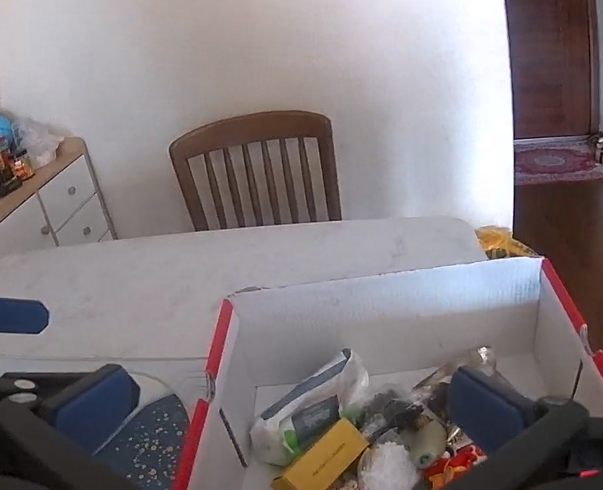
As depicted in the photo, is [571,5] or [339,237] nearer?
[339,237]

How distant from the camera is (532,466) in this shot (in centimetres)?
6.6

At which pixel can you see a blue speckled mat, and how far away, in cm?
(147, 440), 43.1 cm

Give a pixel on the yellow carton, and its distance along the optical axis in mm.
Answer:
(320,467), 337 mm

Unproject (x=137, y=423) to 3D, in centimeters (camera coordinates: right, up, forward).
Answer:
(-16.4, -17.8, 45.3)

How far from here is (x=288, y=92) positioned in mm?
1344

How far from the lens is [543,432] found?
76 mm

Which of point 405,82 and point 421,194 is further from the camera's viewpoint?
point 421,194

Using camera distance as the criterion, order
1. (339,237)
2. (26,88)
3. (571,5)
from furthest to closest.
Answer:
1. (571,5)
2. (26,88)
3. (339,237)

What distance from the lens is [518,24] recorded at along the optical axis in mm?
2549

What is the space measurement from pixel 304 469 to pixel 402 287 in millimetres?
171

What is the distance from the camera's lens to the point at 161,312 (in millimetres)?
620

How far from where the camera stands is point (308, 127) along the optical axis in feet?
4.21

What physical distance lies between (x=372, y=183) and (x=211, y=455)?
1.22m

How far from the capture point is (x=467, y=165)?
1.40m

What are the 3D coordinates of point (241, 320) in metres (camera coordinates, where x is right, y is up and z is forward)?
(-0.053, -0.067, 0.431)

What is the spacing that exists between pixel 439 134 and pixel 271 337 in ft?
3.58

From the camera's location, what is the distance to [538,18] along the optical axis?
98.90 inches

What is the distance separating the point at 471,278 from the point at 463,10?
41.78 inches
